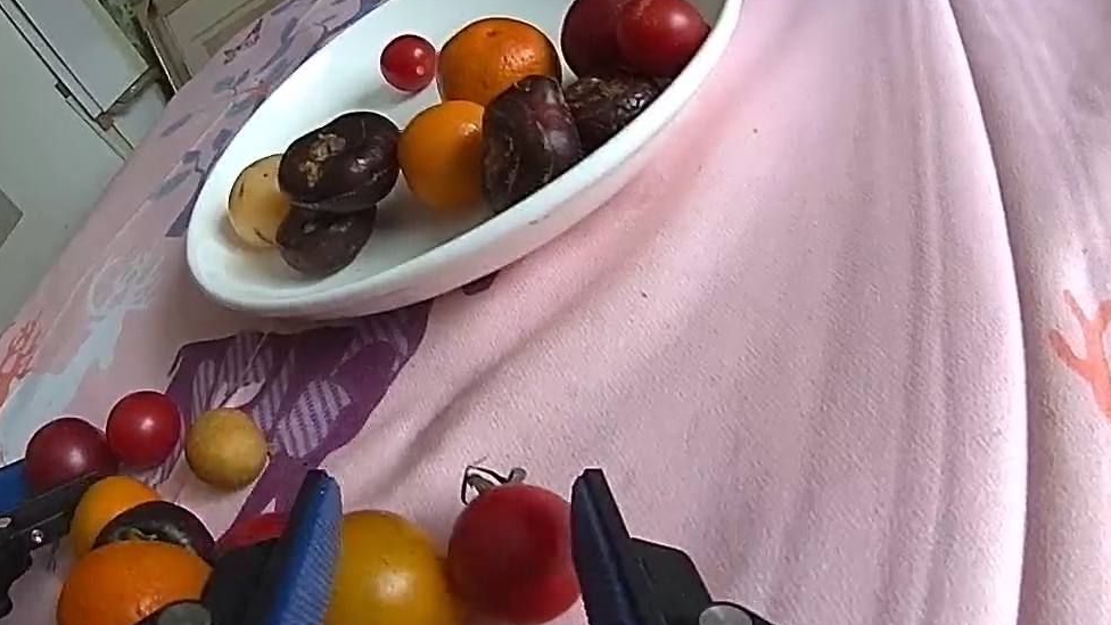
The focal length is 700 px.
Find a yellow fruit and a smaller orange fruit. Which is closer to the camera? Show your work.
Yellow fruit: pixel (393, 613), depth ≈ 13.2 cm
Smaller orange fruit: pixel (443, 140), depth ≈ 22.4 cm
Compare the depths: 13.2 < 22.4
Answer: yellow fruit
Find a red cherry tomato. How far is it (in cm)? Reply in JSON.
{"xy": [658, 32], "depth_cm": 19.1}
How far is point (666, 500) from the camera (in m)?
0.143
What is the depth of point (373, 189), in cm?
23.5
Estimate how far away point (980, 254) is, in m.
0.131
